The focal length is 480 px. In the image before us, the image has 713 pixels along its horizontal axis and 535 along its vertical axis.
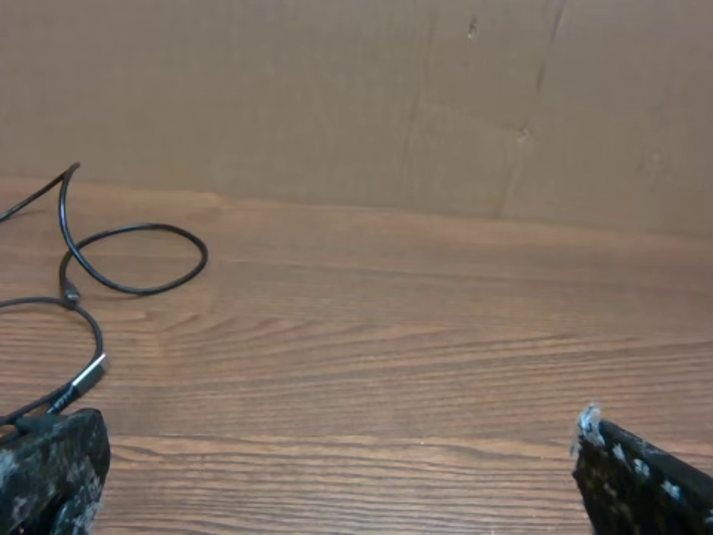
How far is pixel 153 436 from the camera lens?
0.285m

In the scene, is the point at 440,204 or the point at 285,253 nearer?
the point at 285,253

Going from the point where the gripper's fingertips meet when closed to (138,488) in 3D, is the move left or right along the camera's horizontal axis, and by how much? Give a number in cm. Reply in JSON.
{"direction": "left", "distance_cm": 11.4}

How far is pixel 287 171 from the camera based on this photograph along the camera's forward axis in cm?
60.2

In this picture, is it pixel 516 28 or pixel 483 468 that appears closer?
pixel 483 468

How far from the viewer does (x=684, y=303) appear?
0.526 m

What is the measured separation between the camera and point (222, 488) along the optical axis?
26.2cm

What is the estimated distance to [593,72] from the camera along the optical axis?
58.4 centimetres

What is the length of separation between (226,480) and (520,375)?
23.5 cm

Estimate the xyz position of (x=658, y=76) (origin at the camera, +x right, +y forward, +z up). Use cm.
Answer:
(37.3, 59.5, 23.6)

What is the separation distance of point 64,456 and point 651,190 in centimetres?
76.4

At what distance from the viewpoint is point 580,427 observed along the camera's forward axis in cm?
33.6

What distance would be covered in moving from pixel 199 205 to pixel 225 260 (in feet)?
0.424

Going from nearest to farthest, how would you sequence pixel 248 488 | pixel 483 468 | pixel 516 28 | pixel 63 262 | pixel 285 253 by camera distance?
pixel 248 488, pixel 483 468, pixel 63 262, pixel 285 253, pixel 516 28

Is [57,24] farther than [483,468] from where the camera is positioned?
Yes

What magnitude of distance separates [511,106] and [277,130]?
0.288 metres

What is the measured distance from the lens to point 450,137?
605 millimetres

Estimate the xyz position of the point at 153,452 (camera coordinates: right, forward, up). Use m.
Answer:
(-0.117, 0.275, -0.106)

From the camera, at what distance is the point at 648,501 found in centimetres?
7.6

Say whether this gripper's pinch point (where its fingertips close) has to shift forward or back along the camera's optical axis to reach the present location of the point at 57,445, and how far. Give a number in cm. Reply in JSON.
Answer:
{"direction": "back", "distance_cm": 1.8}

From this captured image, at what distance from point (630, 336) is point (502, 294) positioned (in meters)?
0.122

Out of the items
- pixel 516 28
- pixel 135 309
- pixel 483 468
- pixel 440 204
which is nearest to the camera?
pixel 483 468

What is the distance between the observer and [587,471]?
9.4cm

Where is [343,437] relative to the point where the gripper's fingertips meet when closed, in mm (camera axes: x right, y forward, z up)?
(-6, 209, -73)

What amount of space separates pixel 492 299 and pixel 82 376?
1.160 feet

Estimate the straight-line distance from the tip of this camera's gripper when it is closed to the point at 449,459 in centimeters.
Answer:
23.2

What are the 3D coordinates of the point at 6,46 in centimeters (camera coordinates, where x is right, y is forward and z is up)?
(-36.9, 49.9, 23.3)
